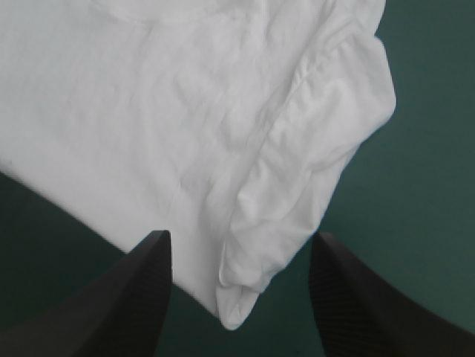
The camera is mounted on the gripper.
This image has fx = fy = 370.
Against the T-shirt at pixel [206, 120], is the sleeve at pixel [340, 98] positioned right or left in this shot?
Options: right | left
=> right
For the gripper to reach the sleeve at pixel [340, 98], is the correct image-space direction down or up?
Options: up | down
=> up
